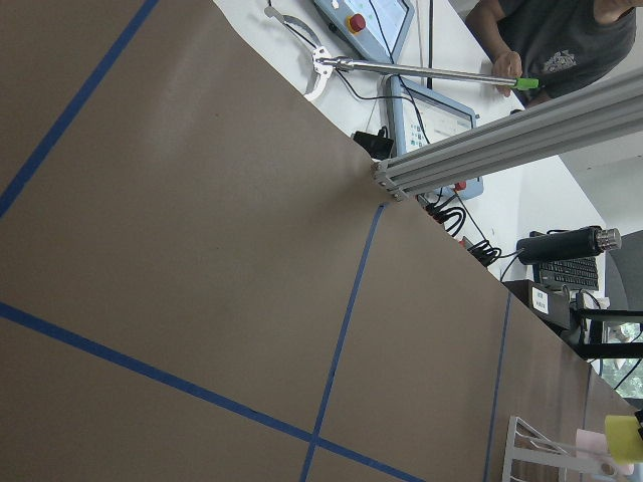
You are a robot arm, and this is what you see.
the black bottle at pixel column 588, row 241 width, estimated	6.6 centimetres
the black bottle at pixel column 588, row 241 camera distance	108.6 centimetres
